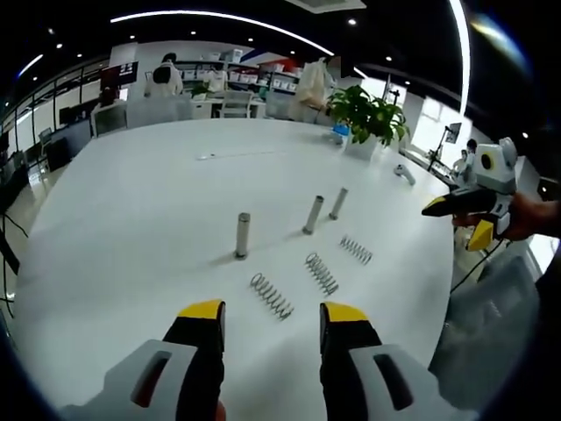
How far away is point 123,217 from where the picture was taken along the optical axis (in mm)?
212

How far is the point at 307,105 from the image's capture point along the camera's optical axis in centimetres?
131.4

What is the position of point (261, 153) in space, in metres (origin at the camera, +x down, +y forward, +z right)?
(-0.183, 0.502, -0.040)

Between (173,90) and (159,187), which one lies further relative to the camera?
(173,90)

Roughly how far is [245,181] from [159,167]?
0.209 meters

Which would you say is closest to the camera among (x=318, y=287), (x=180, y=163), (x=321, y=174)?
(x=318, y=287)

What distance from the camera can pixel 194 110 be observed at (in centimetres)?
219.6

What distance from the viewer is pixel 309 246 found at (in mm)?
243

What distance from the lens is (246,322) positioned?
0.488ft

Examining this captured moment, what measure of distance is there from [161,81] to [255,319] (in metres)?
2.512

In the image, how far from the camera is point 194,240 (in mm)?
212

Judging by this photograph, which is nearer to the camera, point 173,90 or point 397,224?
point 397,224

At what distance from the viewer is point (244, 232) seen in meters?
0.183

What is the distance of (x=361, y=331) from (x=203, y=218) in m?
0.233

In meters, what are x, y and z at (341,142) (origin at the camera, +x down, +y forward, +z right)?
(-0.394, 0.861, 0.339)

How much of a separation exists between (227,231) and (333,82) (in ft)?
5.503

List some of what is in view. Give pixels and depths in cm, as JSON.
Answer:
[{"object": "pins", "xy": [242, 236], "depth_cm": 18.5}]

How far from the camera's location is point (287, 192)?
348 millimetres
